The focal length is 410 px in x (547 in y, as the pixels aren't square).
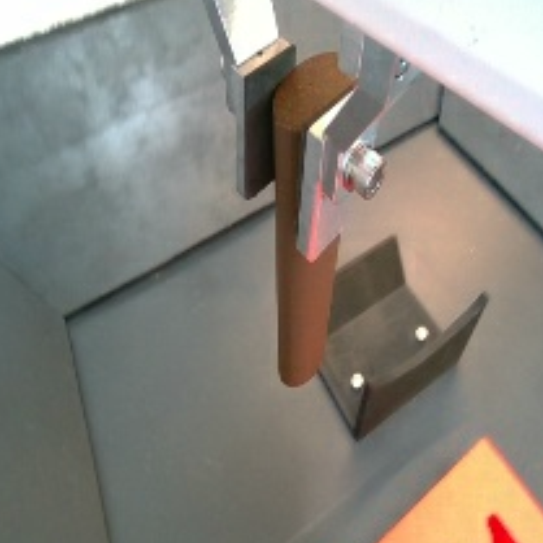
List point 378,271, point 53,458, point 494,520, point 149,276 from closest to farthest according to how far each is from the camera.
point 494,520, point 53,458, point 378,271, point 149,276

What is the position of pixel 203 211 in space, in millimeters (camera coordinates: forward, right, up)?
(459, -76, 50)

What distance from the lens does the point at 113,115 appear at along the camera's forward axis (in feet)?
1.40

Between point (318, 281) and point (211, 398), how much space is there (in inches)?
8.81

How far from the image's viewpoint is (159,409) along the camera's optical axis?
1.213 feet

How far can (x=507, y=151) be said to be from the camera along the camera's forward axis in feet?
1.61

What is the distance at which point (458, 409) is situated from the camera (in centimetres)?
36.3

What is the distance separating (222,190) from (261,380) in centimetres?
17.4

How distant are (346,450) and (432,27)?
1.027ft

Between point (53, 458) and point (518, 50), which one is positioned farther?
point (53, 458)

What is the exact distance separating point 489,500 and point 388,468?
3.18 inches

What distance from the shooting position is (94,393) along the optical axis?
37.8cm

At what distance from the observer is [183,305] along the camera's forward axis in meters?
0.43

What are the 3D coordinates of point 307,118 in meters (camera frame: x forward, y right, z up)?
(0.128, 0.011, 0.036)

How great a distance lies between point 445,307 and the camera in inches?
16.36

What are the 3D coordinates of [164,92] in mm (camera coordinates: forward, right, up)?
(442, -116, 146)

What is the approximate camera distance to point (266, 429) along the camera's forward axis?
1.173 ft

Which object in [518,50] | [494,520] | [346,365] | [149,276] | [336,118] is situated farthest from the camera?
[149,276]

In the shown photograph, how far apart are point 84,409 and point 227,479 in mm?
146

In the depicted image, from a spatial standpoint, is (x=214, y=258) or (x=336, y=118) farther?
(x=214, y=258)

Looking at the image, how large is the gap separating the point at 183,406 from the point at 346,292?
175 mm

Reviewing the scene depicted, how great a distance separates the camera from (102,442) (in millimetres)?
355

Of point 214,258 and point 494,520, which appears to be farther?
point 214,258
